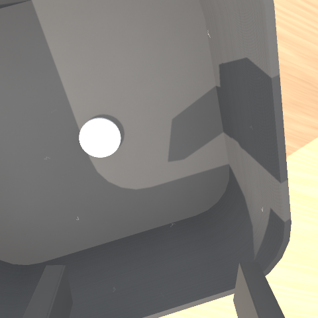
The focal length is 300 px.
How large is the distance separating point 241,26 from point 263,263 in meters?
0.10

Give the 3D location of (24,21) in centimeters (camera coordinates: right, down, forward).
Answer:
(-6.0, -6.1, 13.3)

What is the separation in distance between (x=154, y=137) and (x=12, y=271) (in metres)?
0.11

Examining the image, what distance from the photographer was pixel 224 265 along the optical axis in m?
0.14

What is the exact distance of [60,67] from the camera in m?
0.14

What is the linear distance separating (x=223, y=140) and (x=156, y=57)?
0.06m

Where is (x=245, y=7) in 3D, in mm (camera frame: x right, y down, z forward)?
(29, -51, 103)

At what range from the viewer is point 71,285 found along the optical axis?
15.7 cm

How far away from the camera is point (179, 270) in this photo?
0.15 metres

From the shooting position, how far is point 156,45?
14.6cm

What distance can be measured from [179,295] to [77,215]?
73mm

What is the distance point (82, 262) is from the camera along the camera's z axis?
171mm

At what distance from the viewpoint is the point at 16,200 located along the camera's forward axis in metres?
0.16

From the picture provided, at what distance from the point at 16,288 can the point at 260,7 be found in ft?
0.57

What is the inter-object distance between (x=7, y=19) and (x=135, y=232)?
5.07 inches

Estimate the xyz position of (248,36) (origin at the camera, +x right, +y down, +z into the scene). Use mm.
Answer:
(31, -43, 107)

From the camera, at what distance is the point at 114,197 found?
6.79 inches

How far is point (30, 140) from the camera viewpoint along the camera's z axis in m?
0.15
